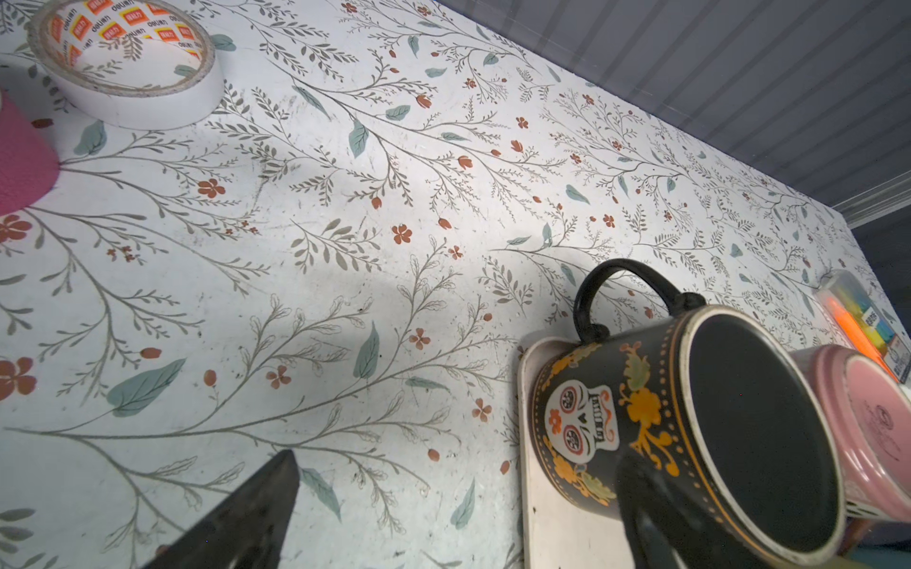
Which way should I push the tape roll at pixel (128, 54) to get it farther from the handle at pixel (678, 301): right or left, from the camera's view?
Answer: left
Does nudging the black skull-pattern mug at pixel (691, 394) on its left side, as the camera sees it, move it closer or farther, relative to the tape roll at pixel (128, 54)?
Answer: farther
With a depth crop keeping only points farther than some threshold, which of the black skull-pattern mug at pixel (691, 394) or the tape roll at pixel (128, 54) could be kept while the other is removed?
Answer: the tape roll
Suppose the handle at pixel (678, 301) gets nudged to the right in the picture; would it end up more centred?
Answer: no
